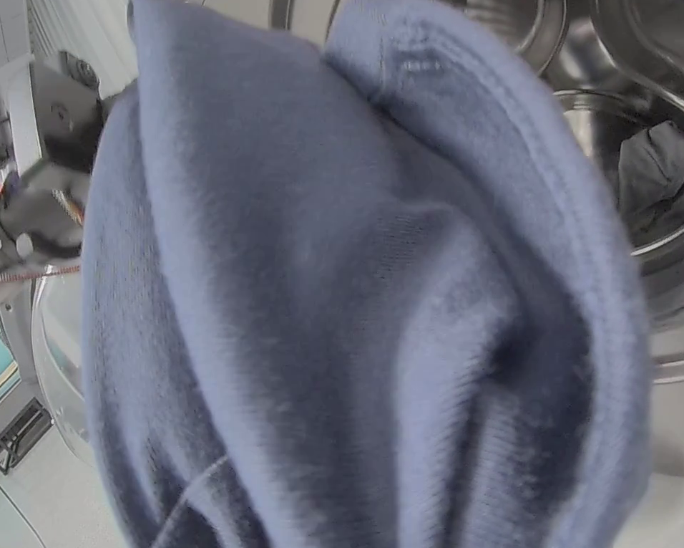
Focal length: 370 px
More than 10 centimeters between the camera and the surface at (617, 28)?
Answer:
Yes
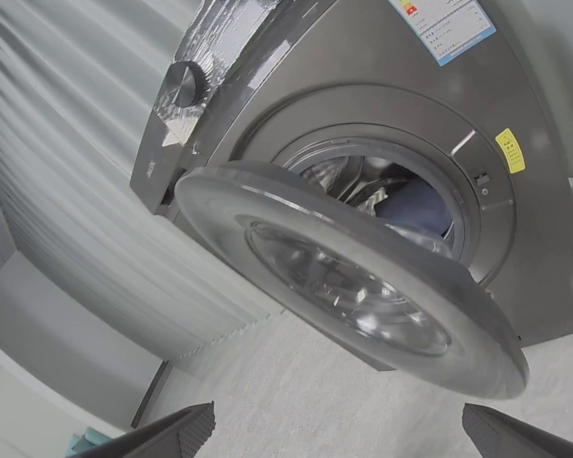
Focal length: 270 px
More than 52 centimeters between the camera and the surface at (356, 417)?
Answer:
Yes
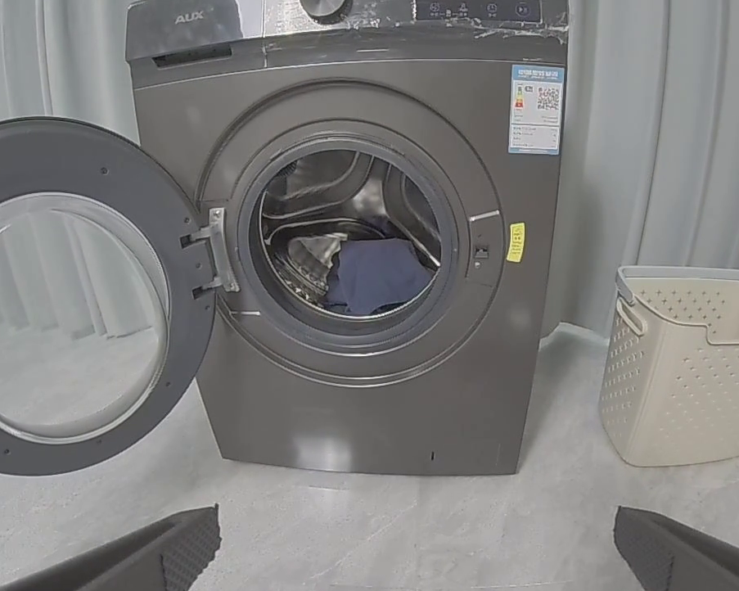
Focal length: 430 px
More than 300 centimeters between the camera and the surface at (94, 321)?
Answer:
No
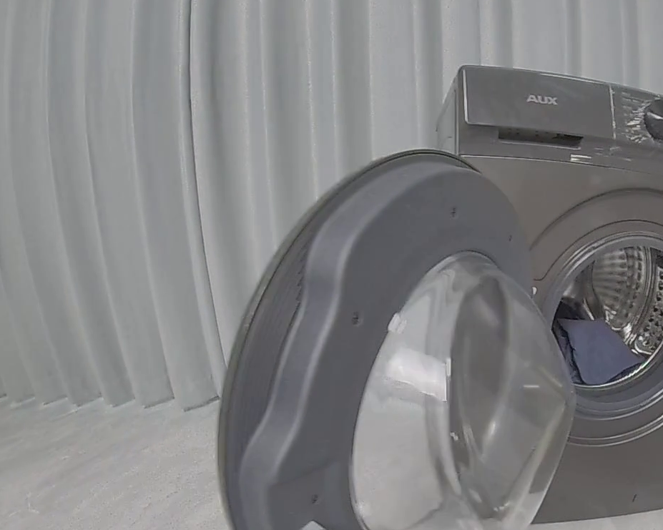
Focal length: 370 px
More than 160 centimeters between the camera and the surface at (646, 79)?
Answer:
No
